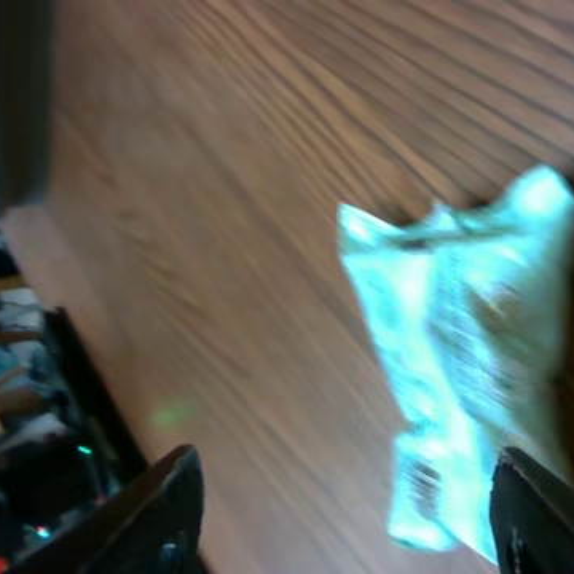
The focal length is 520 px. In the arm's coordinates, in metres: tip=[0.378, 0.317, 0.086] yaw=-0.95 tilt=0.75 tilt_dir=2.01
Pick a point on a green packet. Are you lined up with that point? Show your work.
Green packet: at (456, 276)
Spot straight below the gripper: (495, 369)
Error right in the image ≈ -0.014 m
Error up in the image ≈ 0.023 m
Image right, in the arm's axes = (cos(yaw), sin(yaw)) = (cos(-0.95), sin(-0.95)) = (0.582, -0.813)
Image up, in the arm's axes = (-sin(yaw), cos(yaw)) = (0.813, 0.582)
Move = error right · image right + error up · image up = -0.014 · (0.582, -0.813) + 0.023 · (0.813, 0.582) = (0.011, 0.025) m
Target = tip + move = (0.378, 0.317) + (0.011, 0.025) = (0.389, 0.342) m
Distance to move = √(0.011² + 0.025²) = 0.027 m
Lined up (within 0.02 m)? 0.027 ≥ 0.02, so no
